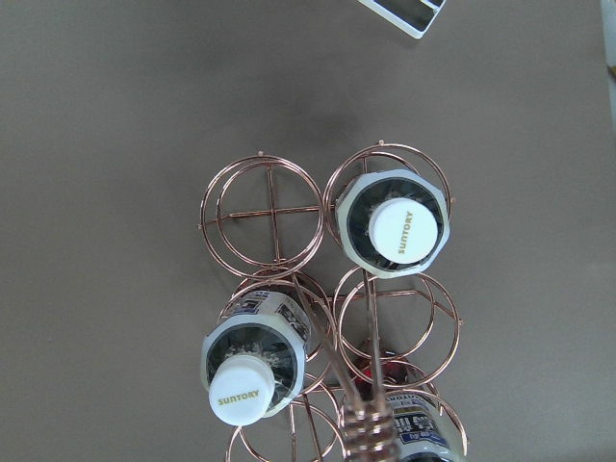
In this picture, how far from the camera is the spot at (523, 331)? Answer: 43.7 cm
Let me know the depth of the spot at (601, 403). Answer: 44.4 cm
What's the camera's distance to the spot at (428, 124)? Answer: 42.0 cm
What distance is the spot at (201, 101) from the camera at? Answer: 41.6 cm
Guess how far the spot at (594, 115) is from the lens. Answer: 42.1 cm
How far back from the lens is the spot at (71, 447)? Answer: 44.0 cm
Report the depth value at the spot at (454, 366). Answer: 43.9 cm
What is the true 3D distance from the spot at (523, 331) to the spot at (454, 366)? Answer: 7.5 cm
